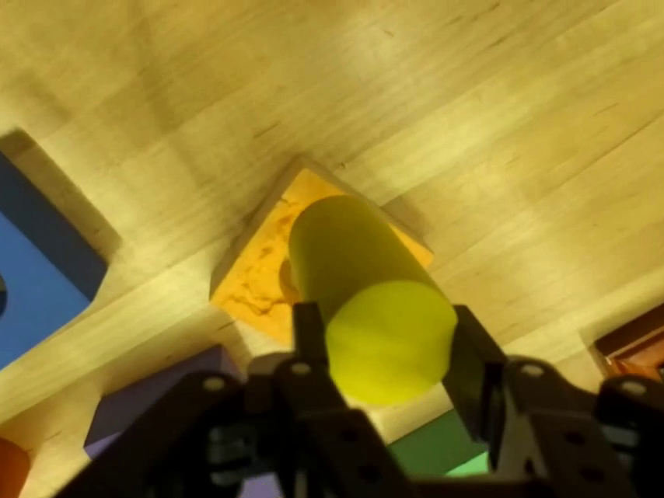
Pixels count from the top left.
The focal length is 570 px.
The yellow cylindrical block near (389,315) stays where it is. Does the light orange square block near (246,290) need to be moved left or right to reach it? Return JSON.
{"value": "right"}
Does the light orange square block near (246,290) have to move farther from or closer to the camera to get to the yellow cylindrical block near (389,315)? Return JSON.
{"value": "closer"}
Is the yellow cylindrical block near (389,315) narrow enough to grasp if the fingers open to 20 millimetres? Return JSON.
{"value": false}
